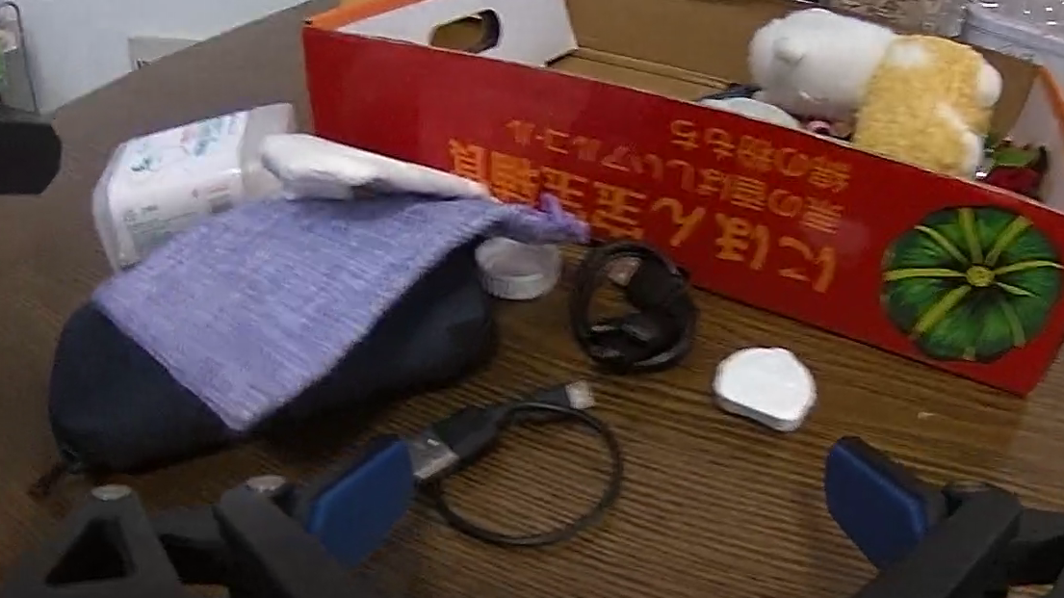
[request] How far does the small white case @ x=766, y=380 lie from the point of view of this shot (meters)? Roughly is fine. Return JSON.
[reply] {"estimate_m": 0.21}
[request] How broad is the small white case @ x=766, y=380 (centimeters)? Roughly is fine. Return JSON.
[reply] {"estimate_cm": 3}
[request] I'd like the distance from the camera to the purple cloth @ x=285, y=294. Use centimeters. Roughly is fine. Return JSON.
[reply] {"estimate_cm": 17}
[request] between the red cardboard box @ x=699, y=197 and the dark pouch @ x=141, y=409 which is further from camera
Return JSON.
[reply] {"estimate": "red cardboard box"}
